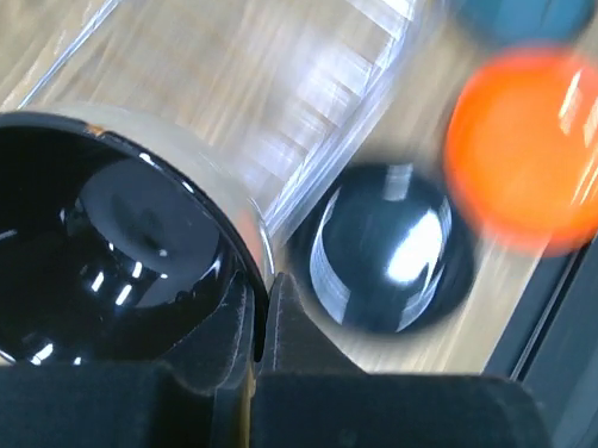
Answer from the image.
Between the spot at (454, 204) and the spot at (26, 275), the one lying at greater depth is the spot at (454, 204).
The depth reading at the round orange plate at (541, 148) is 389 mm.
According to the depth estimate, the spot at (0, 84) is 370 mm from the camera.
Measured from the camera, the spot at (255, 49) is 390 mm away.
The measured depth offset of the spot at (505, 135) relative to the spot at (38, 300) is 223 mm.
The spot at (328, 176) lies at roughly 380 mm from the camera.
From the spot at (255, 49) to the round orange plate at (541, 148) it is 252 mm.
